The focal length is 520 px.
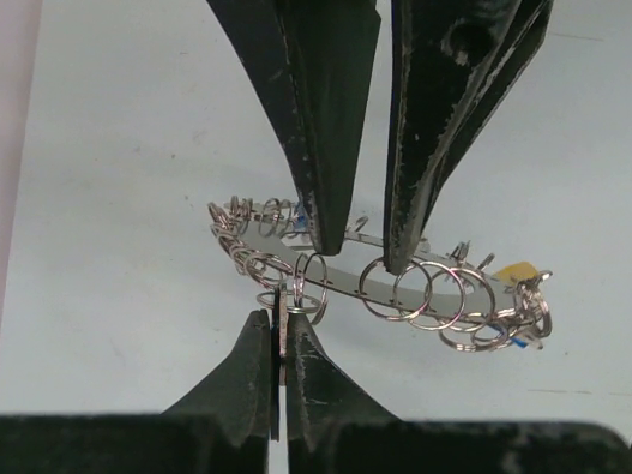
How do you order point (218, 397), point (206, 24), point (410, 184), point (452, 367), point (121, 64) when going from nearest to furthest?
point (218, 397), point (410, 184), point (452, 367), point (206, 24), point (121, 64)

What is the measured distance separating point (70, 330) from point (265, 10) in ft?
2.00

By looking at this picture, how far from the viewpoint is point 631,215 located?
37.1 cm

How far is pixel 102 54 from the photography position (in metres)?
0.58

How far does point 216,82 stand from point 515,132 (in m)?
0.28

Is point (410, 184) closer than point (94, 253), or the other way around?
point (410, 184)

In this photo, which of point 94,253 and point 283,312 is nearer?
point 283,312

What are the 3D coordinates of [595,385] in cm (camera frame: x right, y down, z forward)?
(20.3, 10.8, 38.1)

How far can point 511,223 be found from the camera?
403 mm

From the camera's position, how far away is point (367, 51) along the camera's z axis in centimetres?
15.0

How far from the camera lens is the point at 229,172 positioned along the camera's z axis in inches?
20.08

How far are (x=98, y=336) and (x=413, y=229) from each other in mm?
550

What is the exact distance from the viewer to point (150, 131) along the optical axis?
1.810 ft

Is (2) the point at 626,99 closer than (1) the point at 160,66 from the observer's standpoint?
Yes

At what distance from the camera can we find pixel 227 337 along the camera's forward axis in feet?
1.69

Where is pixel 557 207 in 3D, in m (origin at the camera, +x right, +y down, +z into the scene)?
(0.177, -0.022, 0.390)

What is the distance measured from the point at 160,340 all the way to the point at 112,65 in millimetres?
312

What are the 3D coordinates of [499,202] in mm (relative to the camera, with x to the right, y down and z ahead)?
(140, -26, 406)

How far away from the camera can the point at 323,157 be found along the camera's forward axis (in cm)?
13.7

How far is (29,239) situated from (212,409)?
0.67m

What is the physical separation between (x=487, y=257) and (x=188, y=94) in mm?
333

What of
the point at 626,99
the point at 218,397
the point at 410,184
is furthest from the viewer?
the point at 626,99

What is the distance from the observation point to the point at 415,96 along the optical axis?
107 millimetres
